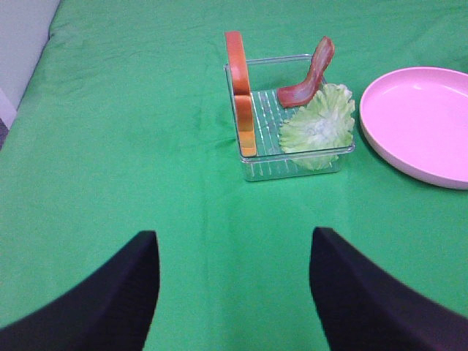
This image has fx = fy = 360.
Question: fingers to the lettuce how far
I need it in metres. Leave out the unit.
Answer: 0.374

